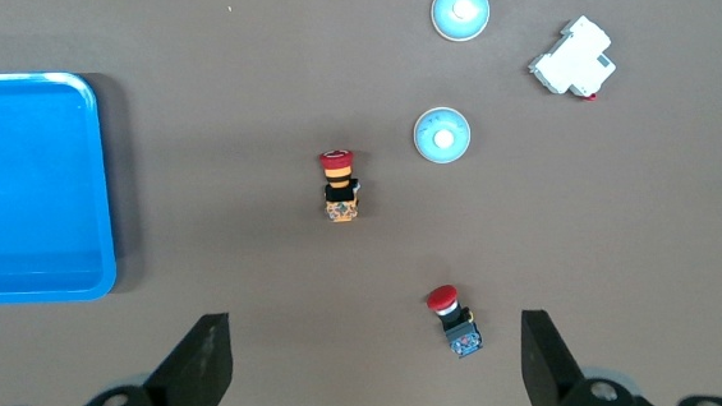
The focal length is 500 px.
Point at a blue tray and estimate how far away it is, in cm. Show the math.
Pixel: (54, 238)
Edge pixels: (56, 73), (56, 300)
Apparent span = 300 - 73 = 227 px
Actual span ≈ 26.4 cm
Distance = focal length · actual span / apparent span = 500 · 26.4 / 227 = 58.1 cm
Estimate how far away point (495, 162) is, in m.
0.576
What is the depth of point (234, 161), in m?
0.577
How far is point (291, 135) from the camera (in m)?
0.573
